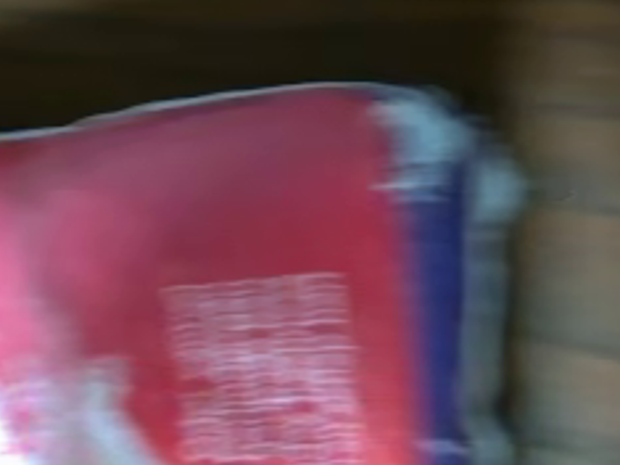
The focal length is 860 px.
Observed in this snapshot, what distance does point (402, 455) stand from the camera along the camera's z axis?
104mm

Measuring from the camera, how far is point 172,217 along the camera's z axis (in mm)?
103

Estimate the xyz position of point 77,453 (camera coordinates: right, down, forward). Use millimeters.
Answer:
(-30, 29, 107)

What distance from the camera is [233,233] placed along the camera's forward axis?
0.103 meters

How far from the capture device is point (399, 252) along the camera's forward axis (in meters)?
0.102

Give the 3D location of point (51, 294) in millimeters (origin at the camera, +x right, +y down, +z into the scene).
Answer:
(-33, 8, 105)

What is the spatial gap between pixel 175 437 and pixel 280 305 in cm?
2.2

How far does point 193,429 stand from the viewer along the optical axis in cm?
10.5

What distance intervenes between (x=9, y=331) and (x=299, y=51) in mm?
73

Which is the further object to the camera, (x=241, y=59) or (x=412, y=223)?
(x=241, y=59)

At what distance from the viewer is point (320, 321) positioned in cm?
10.2

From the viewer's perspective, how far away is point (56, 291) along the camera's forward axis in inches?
4.12

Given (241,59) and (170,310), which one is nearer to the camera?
(170,310)

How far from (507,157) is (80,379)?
8.3 cm

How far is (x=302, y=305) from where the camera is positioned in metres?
0.102

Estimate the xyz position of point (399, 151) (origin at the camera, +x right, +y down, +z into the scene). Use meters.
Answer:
(0.010, -0.009, 0.103)

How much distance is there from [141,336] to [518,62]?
0.263 ft

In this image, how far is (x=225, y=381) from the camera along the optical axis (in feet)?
0.340

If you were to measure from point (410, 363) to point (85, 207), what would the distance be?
0.144 ft
